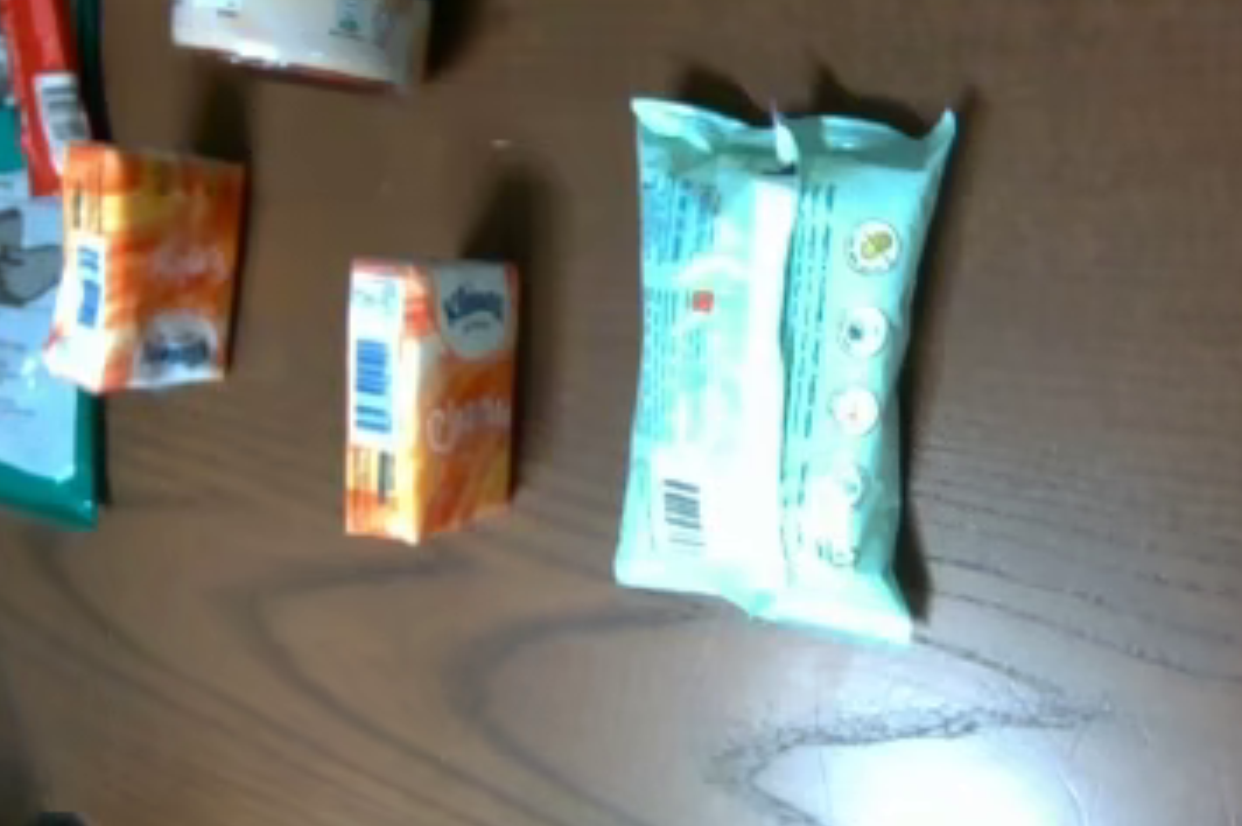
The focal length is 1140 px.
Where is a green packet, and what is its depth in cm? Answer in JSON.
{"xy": [785, 208], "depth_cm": 26.6}
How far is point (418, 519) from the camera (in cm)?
30.2
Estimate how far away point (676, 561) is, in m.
0.309
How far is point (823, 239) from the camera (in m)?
0.263
